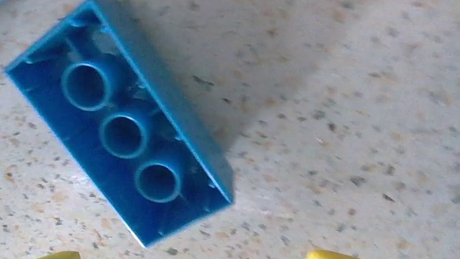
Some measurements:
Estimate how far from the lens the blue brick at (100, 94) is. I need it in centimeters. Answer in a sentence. In this image, the depth of the blue brick at (100, 94) is roughly 10.0 centimeters.
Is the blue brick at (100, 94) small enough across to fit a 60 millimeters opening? yes
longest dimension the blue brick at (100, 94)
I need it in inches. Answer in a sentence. From one end to the other, the blue brick at (100, 94) is roughly 2.6 inches.
